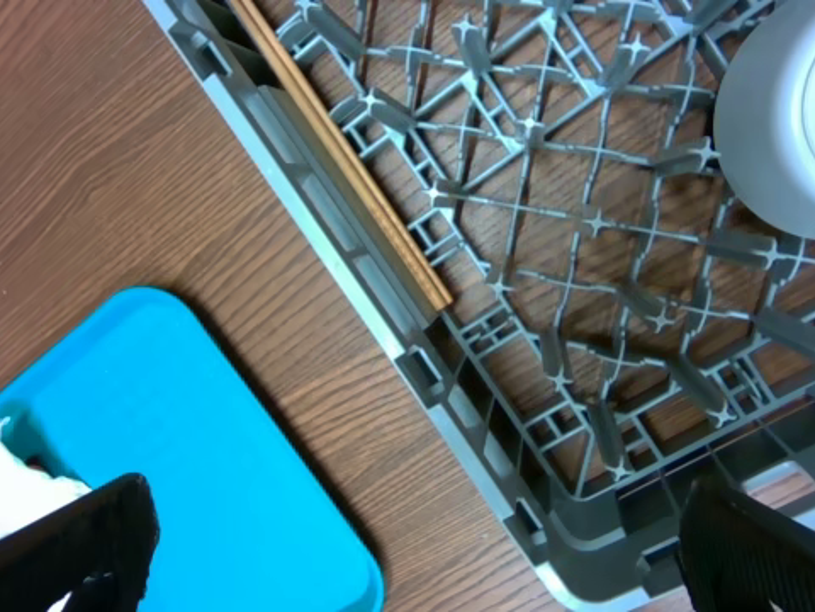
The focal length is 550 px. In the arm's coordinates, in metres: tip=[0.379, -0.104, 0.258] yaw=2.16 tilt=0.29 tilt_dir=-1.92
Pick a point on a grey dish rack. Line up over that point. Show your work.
Grey dish rack: pixel (588, 521)
Where the gripper would land: (489, 281)
Offset right in the picture ~ 0.064 m
Offset up in the picture ~ -0.136 m
Picture right, in the arm's axes = (cos(yaw), sin(yaw)) = (cos(2.16), sin(2.16)) = (-0.556, 0.831)
Picture up, in the arm's axes = (-sin(yaw), cos(yaw)) = (-0.831, -0.556)
Move = offset right * picture right + offset up * picture up = 0.064 * (-0.556, 0.831) + (-0.136) * (-0.831, -0.556) = (0.077, 0.129) m
Target = tip + move = (0.379, -0.104) + (0.077, 0.129) = (0.456, 0.025) m
Distance to move = sqrt(0.077**2 + 0.129**2) = 0.150 m
Lined up already (within 0.02 m)? 0.150 >= 0.02, so no
